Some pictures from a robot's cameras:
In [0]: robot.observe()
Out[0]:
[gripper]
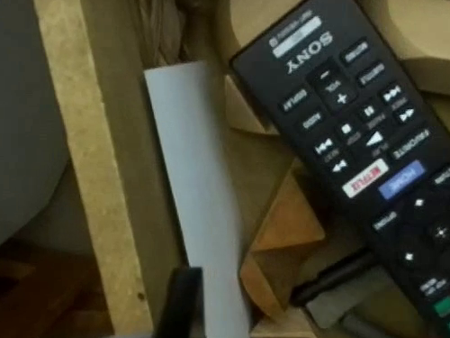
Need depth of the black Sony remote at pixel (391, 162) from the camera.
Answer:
8.3 in
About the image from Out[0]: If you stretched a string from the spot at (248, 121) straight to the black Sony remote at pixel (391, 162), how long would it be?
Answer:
2.4 in
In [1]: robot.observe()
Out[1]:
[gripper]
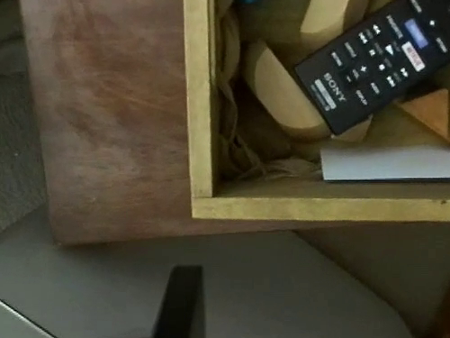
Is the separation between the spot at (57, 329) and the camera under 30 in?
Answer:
yes
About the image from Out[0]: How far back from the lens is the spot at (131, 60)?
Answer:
7.5 in
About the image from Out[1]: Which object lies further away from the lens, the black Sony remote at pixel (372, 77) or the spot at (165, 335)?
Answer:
the black Sony remote at pixel (372, 77)
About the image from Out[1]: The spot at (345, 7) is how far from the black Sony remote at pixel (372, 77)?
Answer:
1.7 in
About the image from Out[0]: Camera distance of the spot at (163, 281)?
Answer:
7.3 in
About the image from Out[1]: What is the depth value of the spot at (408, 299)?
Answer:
40.9 in
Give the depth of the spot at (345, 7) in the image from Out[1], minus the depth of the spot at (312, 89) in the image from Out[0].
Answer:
6.5 in
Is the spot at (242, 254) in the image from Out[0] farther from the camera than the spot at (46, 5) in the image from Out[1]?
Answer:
no
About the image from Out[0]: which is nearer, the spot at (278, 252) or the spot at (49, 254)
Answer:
the spot at (278, 252)
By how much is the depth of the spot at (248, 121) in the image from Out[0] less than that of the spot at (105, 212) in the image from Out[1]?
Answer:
7.8 in
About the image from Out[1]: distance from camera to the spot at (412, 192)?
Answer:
12.6 in
